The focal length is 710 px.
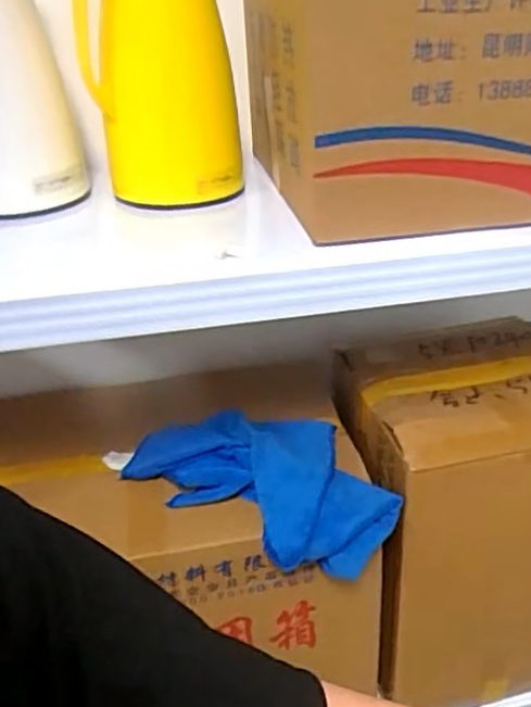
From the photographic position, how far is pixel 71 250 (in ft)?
2.873

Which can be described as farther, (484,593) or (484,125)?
(484,593)

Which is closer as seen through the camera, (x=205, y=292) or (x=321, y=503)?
(x=205, y=292)

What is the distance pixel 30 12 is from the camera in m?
0.819

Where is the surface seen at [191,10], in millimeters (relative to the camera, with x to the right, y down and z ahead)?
(-78, -369, 812)

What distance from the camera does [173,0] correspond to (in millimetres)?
815

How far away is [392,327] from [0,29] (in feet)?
2.154

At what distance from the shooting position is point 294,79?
2.291 ft

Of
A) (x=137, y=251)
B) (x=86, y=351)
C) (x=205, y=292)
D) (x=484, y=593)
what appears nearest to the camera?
(x=205, y=292)

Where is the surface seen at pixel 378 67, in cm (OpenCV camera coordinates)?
(10.2, -25.5, 65.6)

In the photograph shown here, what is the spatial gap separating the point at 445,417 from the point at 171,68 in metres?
0.532

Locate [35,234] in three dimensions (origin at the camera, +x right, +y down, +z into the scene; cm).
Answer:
(-26.7, -13.7, 86.7)

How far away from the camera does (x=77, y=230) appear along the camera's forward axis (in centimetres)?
87.1

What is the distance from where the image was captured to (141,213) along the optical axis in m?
0.863

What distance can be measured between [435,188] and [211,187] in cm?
27.8

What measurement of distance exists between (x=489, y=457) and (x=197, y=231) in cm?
43.5

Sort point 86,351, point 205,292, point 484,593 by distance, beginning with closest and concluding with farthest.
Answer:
point 205,292, point 484,593, point 86,351

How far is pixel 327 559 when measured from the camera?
0.798 metres

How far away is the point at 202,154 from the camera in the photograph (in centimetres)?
93.7

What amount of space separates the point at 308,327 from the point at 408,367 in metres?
0.186

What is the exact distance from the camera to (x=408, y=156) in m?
0.673

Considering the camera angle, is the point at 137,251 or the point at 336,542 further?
the point at 137,251

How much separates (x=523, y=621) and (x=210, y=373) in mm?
621
